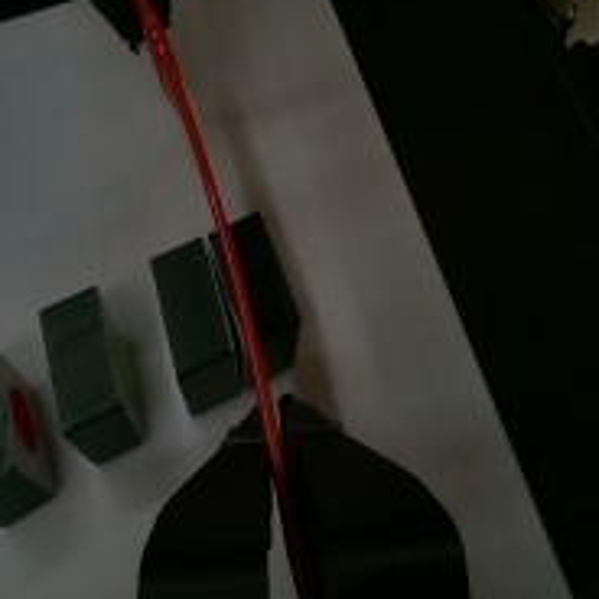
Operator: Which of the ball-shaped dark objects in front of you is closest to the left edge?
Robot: None of them are ball-shaped; the dark objects are blocks with flat sides, and one with a round spot is at the left edge.
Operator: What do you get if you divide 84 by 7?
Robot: Dividing 84 by 7 gives 12.
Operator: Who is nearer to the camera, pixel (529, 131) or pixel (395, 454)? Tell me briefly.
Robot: Pixel (395, 454).
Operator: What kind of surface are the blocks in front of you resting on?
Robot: They are resting on a flat, plain white sheet or board with a dark area beyond it.
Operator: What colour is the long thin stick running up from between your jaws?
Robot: Red
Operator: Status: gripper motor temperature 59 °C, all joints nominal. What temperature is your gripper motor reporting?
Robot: 59 °C
